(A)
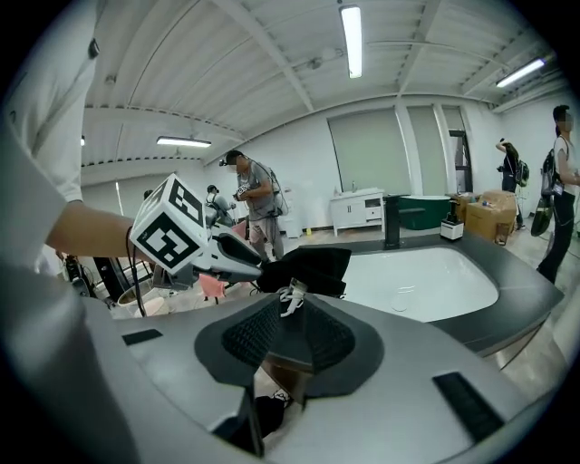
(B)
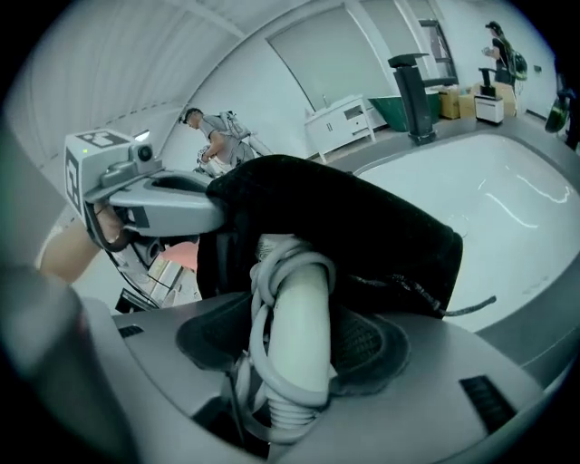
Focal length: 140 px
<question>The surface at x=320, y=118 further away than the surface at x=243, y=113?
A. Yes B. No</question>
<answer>B</answer>
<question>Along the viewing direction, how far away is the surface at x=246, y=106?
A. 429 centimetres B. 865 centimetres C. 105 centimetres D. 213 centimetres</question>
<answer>D</answer>
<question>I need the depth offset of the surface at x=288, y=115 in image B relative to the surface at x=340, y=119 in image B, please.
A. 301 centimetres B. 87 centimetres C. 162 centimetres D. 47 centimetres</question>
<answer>D</answer>
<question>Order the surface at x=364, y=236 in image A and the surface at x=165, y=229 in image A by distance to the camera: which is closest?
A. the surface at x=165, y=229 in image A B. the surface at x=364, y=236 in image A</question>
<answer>A</answer>
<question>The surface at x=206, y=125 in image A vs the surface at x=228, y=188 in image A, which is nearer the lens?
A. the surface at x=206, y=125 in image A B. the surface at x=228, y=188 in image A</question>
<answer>A</answer>
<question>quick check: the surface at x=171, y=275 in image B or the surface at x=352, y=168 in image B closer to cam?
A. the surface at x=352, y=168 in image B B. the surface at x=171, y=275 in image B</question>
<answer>A</answer>
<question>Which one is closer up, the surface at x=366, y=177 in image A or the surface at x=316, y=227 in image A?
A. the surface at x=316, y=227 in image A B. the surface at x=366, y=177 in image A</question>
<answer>B</answer>
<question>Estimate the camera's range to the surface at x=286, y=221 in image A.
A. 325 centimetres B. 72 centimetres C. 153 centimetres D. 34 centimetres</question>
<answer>A</answer>
